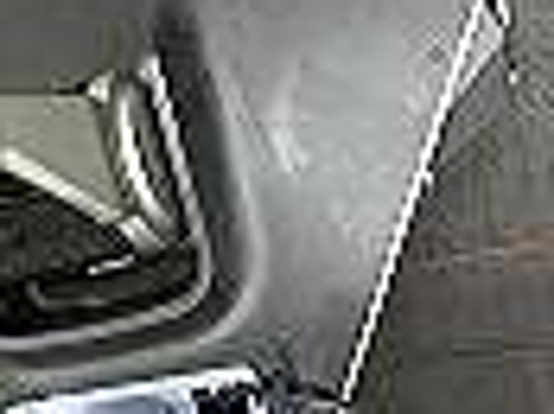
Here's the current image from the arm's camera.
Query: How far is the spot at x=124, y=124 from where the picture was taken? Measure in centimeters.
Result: It's roughly 34.7 centimeters from the lens.
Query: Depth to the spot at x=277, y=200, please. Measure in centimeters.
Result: Somewhere near 40.1 centimeters.
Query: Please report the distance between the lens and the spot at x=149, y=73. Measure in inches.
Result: Approximately 15.3 inches.
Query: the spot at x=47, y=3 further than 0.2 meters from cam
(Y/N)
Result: Y
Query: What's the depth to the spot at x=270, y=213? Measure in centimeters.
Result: 40.2 centimeters, roughly.
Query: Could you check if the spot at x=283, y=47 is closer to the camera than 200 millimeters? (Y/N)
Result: N
